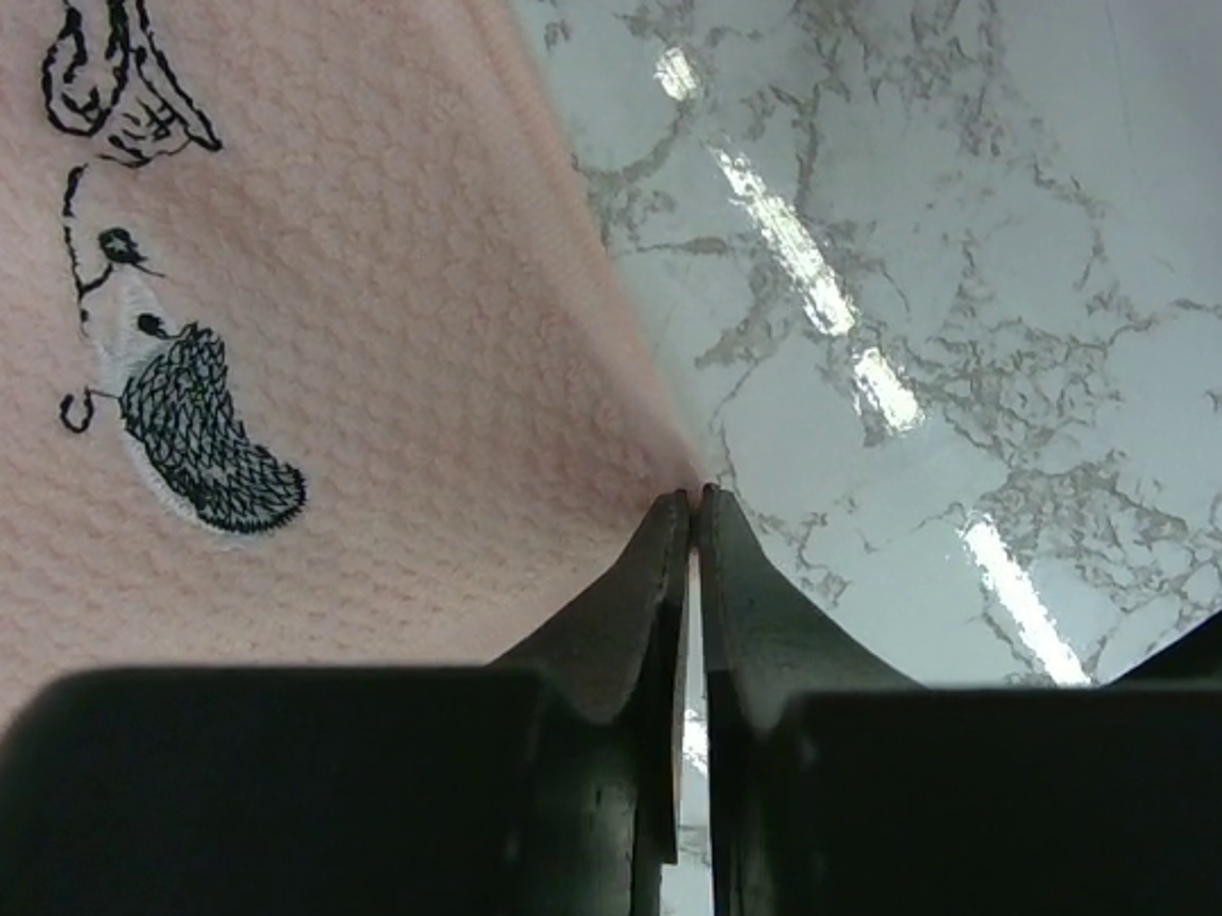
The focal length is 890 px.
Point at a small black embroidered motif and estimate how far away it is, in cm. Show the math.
Location: (107, 78)
Edges: (45, 97), (156, 40)
Apparent size = √((156 - 45)² + (97 - 40)²) = 125 px
Physical size ≈ 1.7 cm
Depth = focal length × physical size / apparent size = 890 × 1.7 / 125 = 12.1 cm
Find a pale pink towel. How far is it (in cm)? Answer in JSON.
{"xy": [318, 141], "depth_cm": 12.9}
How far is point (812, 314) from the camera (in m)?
0.15
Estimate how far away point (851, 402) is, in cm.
15.7
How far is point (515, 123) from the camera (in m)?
0.13
